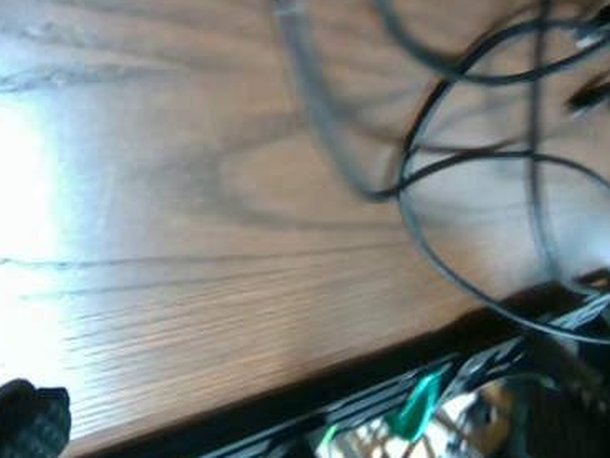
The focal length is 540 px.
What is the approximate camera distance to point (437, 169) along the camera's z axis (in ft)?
0.880

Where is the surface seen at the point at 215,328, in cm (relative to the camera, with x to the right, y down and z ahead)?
(-4.1, 4.6, 24.9)

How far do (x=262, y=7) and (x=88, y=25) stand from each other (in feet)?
0.164

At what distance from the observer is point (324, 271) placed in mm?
270

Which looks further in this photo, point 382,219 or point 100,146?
point 382,219

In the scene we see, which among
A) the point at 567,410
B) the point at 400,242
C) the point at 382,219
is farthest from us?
the point at 400,242

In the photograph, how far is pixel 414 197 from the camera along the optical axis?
0.274 m

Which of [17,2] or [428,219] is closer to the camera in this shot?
[17,2]

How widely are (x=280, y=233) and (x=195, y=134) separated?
0.070 m

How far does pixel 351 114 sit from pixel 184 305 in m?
0.104

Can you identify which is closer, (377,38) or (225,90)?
(225,90)

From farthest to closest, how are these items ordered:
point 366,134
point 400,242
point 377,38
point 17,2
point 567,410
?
1. point 400,242
2. point 366,134
3. point 377,38
4. point 17,2
5. point 567,410

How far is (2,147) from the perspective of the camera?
0.461 ft

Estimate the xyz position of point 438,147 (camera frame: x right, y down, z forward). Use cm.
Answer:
(6.4, -3.9, 25.7)

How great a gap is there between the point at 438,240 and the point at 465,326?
149 mm

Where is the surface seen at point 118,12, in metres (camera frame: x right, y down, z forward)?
(-0.048, -0.055, 0.135)

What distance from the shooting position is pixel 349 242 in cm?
26.6

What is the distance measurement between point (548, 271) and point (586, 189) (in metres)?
0.104

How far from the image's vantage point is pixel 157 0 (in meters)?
0.139

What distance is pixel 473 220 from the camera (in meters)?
0.329

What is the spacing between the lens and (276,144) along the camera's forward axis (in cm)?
19.6

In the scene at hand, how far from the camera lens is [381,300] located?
32.8cm

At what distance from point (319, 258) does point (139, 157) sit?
0.381 feet
